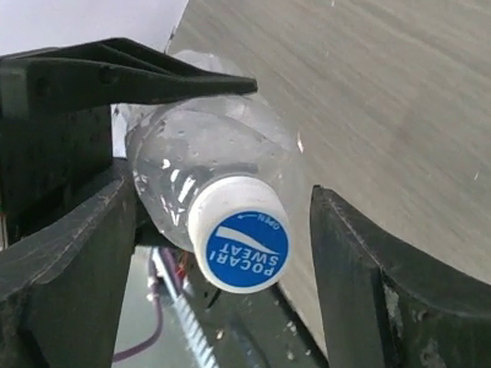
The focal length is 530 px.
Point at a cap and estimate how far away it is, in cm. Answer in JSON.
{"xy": [236, 212], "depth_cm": 14.9}
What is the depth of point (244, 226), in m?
0.150
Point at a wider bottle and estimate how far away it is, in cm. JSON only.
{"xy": [214, 152], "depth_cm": 19.0}
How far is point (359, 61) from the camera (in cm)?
41.8
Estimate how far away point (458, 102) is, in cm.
33.9
